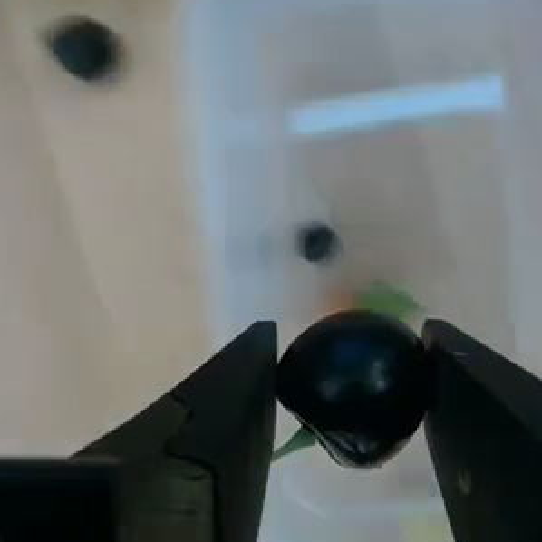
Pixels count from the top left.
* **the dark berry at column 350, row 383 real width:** 2.3 centimetres
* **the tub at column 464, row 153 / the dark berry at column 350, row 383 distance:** 16.1 centimetres
